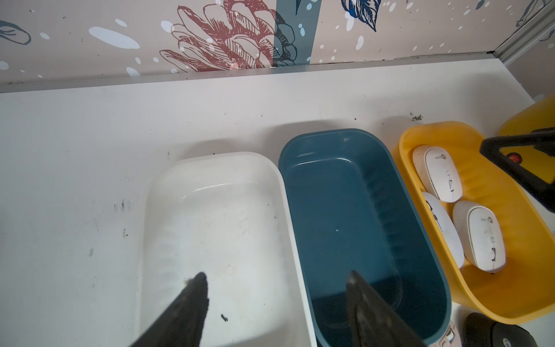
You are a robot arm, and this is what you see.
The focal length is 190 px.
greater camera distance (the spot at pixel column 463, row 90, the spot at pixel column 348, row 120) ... The spot at pixel column 463, row 90
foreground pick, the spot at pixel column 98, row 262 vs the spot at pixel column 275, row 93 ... The spot at pixel column 98, row 262
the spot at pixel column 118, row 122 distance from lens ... 324 mm
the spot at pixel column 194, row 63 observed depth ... 396 mm
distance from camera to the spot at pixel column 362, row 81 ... 425 mm
